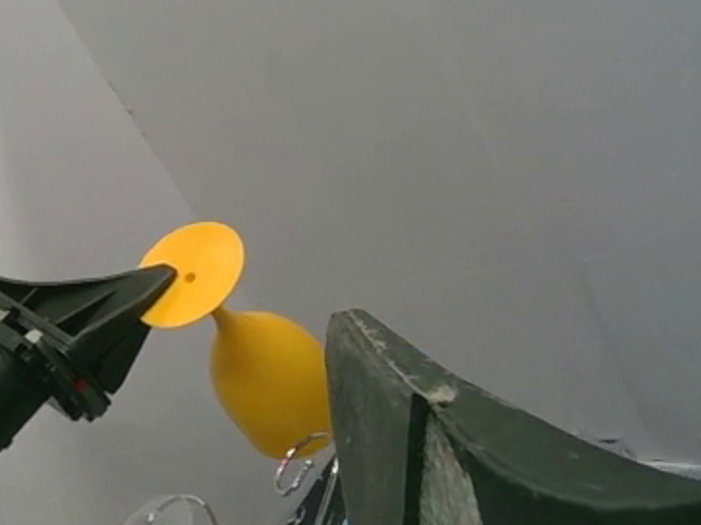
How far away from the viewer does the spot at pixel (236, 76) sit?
83.1 cm
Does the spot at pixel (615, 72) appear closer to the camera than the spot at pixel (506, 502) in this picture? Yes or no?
no
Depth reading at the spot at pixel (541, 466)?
8.0 cm
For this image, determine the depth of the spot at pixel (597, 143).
69.8 cm
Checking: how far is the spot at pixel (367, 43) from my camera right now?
73.9 cm
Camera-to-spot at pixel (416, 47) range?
72.0 cm
